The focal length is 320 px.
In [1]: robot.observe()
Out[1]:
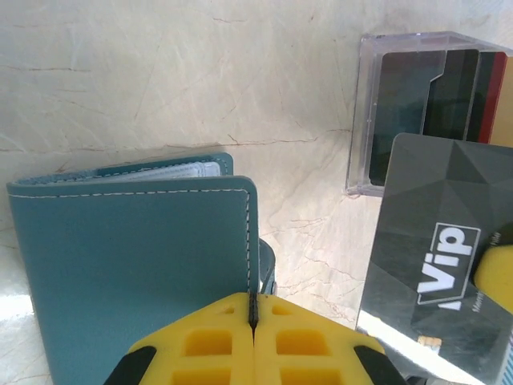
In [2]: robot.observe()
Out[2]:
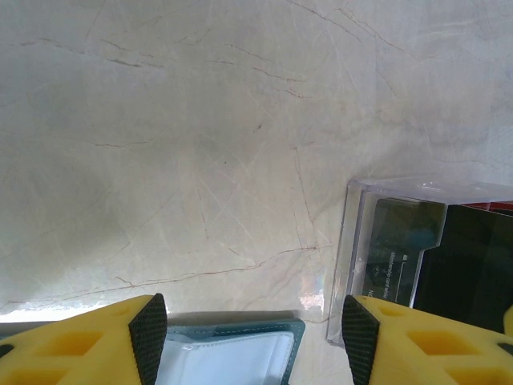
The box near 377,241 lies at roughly 7.1 in from the camera.
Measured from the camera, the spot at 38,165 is 3.7 in away.
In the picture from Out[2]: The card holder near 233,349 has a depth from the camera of 5.8 in.
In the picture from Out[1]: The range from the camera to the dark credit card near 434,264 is 4.2 in.
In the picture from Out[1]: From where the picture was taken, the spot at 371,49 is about 8.3 in away.
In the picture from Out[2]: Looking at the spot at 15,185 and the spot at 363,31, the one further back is the spot at 363,31.
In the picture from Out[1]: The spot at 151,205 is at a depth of 3.5 in.
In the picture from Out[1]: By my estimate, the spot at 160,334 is 2.6 in from the camera.
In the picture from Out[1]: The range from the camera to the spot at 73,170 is 4.2 in.
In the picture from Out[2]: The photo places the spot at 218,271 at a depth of 5.5 in.
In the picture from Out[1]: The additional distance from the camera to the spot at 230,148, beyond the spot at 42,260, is 2.1 in.
